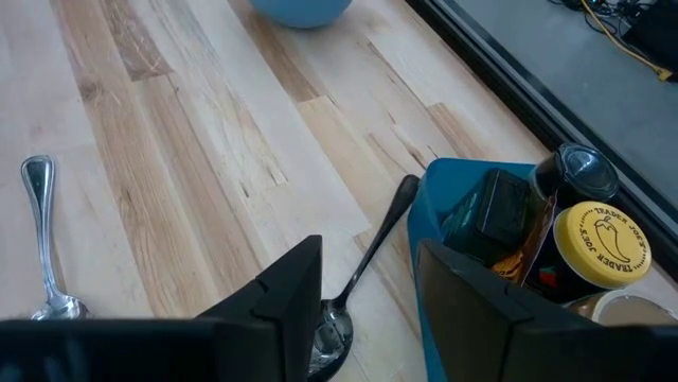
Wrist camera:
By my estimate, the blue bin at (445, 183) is 27 cm from the camera.
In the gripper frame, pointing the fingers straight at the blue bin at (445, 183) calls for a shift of 7 cm to the right and 3 cm down.
